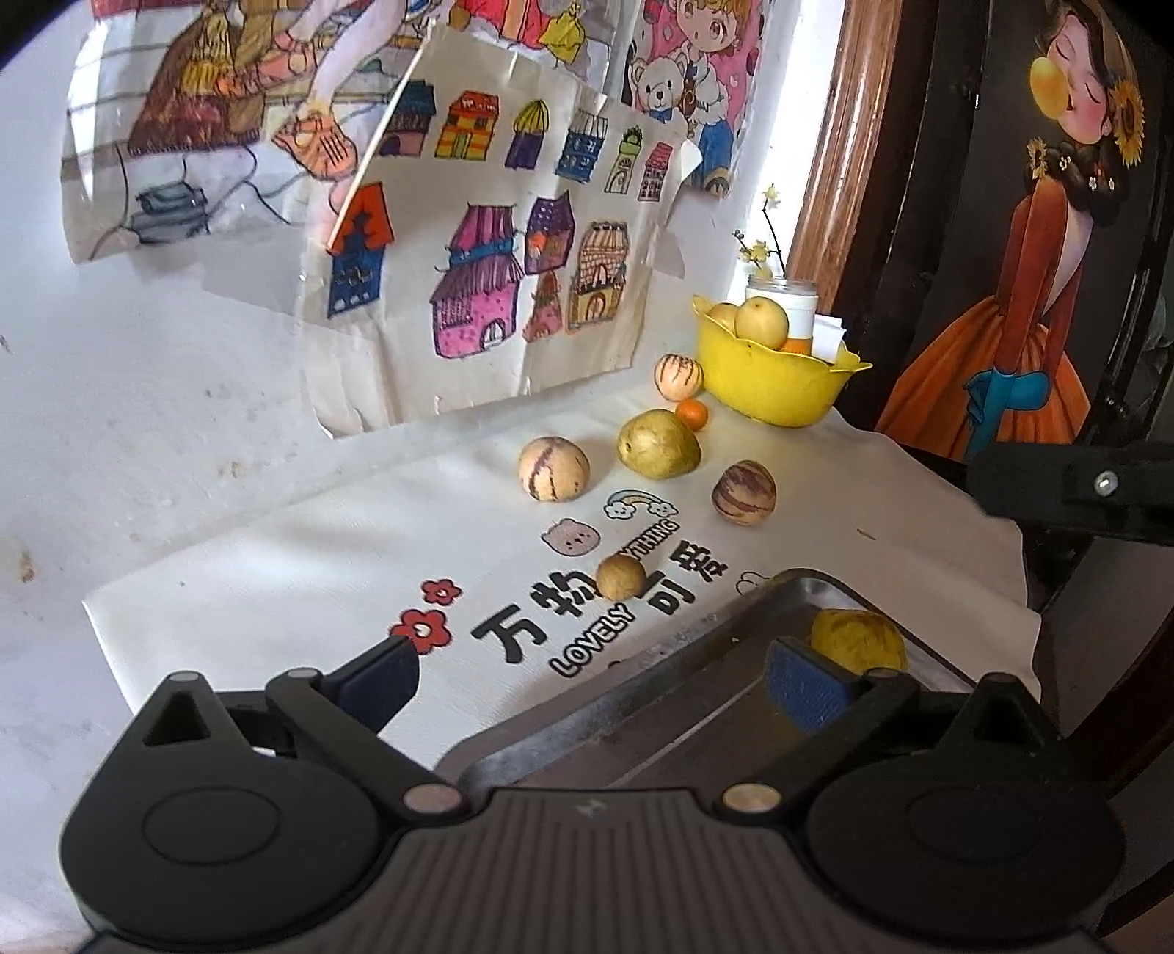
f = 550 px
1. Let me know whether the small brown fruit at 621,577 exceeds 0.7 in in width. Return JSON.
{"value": true}
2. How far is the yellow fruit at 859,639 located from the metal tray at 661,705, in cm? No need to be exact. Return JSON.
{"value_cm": 11}
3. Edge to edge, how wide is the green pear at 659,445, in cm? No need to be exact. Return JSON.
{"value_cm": 6}
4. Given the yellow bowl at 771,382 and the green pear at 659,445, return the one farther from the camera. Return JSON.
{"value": "yellow bowl"}
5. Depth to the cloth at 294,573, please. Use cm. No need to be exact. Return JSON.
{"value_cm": 27}
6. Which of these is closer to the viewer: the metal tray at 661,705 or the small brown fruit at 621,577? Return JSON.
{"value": "metal tray"}
